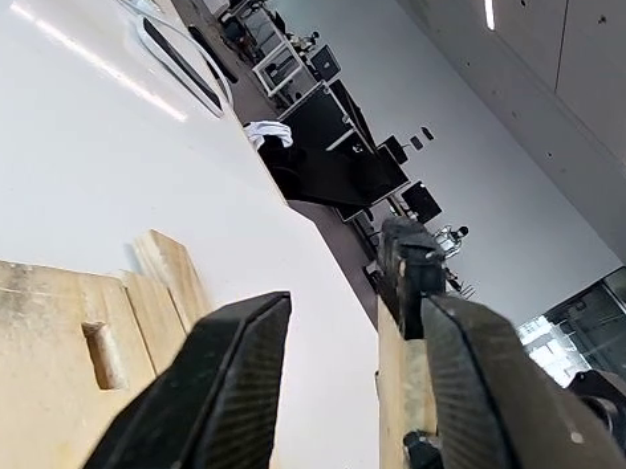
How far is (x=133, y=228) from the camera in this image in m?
0.325

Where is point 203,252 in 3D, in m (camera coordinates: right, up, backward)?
(-0.101, -0.018, -0.384)

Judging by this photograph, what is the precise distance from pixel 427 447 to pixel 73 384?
14.9 centimetres

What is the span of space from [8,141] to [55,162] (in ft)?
0.094

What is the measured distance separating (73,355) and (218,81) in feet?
2.605

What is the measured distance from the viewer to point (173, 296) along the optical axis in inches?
10.71

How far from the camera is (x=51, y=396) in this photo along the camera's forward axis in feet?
0.538

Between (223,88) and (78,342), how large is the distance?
77.8 cm

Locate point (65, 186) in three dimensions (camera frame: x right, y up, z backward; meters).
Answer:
(-0.168, 0.032, -0.297)

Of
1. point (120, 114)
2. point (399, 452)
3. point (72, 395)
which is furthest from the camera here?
point (120, 114)

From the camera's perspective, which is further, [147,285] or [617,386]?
[147,285]

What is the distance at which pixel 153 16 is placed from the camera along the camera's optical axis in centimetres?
73.0

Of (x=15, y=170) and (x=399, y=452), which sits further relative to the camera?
(x=15, y=170)

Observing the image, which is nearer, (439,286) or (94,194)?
(439,286)

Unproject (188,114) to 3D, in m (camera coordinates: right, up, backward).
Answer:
(-0.175, 0.169, -0.615)

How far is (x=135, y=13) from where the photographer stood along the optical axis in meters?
0.708

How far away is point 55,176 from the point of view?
29.5cm

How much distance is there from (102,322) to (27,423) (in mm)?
61

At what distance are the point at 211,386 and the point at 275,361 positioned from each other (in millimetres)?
28

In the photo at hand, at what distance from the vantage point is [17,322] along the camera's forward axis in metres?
0.175

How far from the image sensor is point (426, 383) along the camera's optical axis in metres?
0.104

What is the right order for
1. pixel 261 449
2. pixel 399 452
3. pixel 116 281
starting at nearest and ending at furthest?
pixel 261 449 < pixel 399 452 < pixel 116 281

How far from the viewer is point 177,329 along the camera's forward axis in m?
0.254
